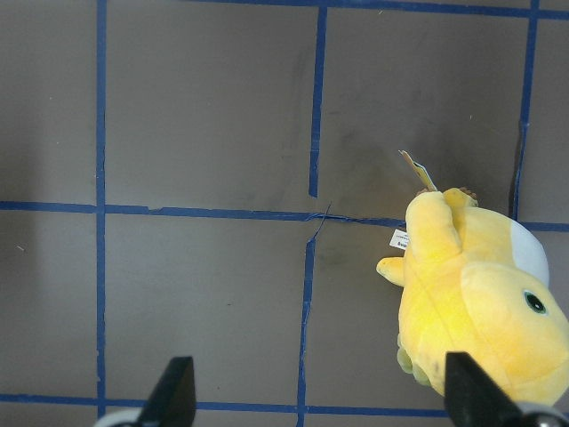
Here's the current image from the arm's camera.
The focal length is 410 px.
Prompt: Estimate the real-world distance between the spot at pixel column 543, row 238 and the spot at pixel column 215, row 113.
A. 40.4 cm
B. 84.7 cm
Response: A

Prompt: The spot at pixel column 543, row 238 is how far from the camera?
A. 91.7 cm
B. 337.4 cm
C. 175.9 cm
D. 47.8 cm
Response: D

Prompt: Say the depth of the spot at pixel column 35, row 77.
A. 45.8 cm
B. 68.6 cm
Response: A

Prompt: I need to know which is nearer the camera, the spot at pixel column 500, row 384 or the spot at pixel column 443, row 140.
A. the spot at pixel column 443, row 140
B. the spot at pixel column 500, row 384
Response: B

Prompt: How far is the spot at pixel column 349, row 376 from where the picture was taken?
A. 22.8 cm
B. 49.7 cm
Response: B

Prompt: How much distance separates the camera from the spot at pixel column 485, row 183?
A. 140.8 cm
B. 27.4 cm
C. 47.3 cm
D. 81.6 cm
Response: C

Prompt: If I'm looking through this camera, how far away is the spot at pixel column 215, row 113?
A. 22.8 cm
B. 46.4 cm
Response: B

